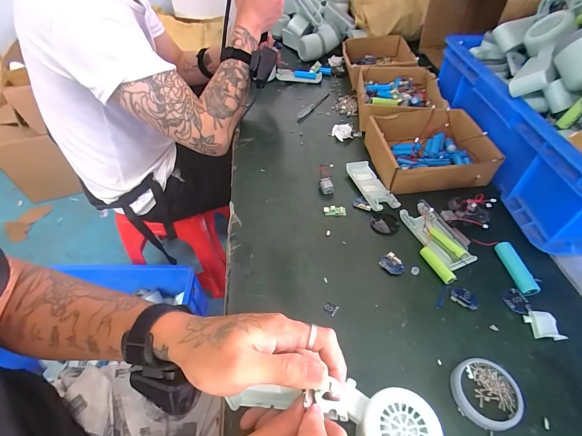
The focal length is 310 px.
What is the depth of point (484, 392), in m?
0.284
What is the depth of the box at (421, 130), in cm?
49.2
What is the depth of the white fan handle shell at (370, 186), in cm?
47.4
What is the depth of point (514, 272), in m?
0.362
